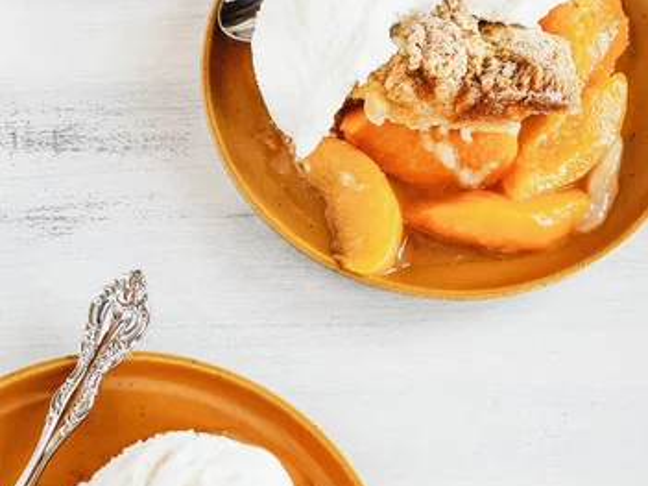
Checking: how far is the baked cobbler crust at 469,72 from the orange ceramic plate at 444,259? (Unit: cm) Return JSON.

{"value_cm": 6.2}

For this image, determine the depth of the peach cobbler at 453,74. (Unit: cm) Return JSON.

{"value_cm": 61.6}

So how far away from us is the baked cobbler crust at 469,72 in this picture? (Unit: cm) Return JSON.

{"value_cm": 61.9}

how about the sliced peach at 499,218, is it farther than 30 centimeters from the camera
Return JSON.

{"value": true}

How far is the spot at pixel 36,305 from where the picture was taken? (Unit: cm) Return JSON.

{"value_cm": 63.5}

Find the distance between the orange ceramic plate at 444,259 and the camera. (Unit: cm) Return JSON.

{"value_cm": 62.7}

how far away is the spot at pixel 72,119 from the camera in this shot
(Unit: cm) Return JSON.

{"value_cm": 66.4}

